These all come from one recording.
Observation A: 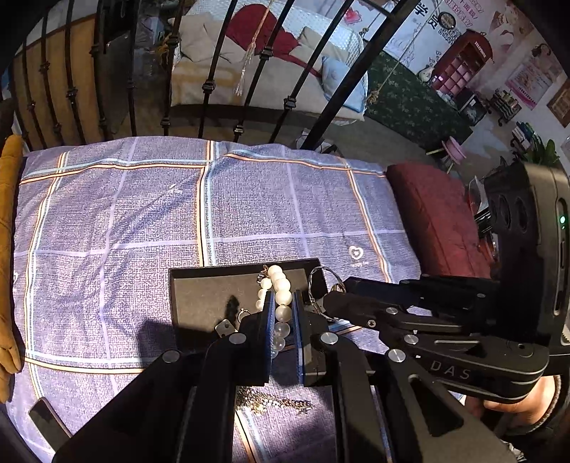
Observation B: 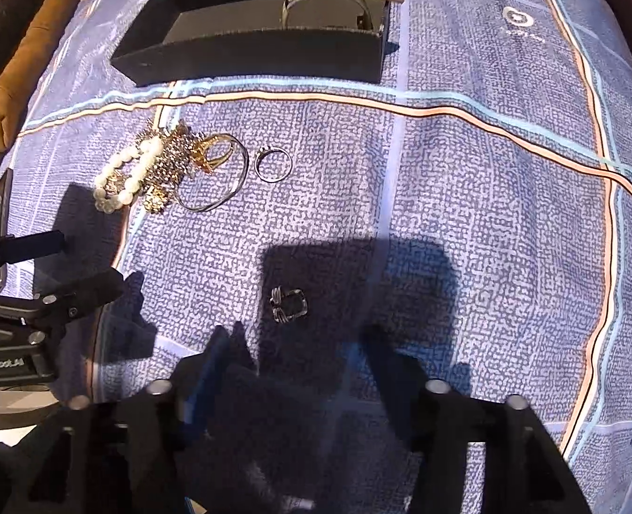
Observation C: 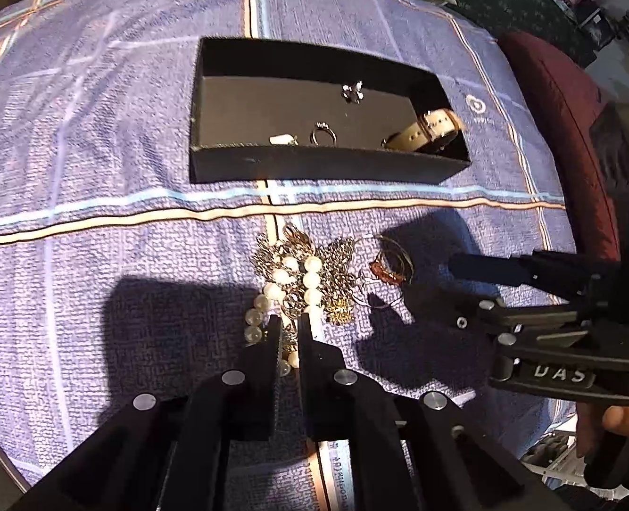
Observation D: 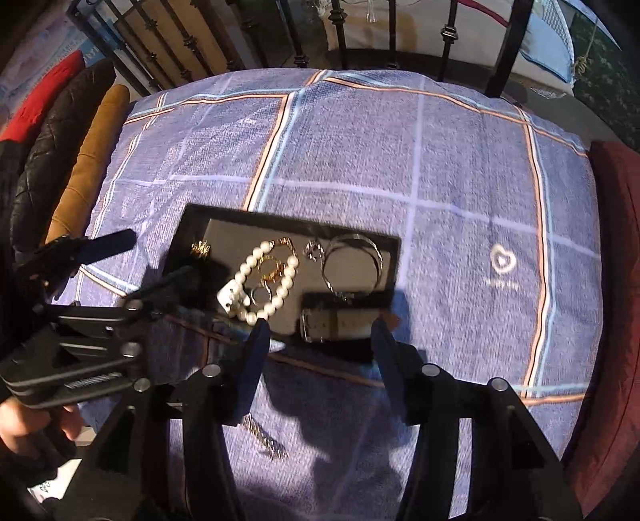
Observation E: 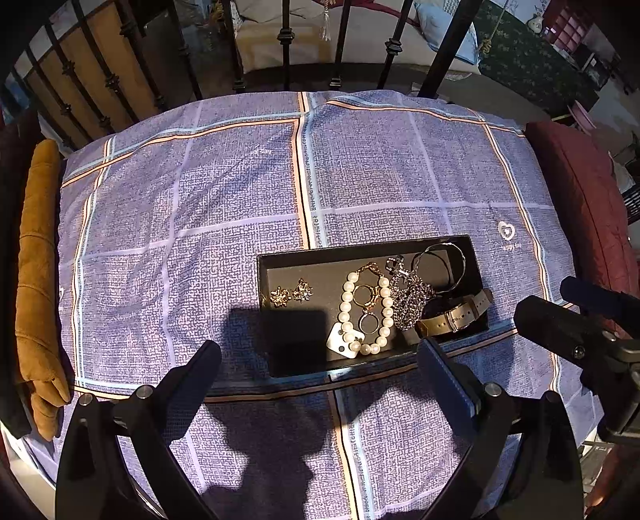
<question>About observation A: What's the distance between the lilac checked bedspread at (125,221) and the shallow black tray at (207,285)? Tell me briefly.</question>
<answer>~150 millimetres</answer>
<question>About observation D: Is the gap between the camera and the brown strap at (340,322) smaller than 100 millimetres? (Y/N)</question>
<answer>N</answer>
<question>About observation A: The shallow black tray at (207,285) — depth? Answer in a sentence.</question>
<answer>It's roughly 264 millimetres from the lens.</answer>
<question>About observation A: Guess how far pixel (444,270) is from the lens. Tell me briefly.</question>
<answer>355 millimetres or so.</answer>
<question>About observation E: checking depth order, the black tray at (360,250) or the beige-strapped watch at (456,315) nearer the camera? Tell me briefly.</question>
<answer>The beige-strapped watch, it seems.</answer>
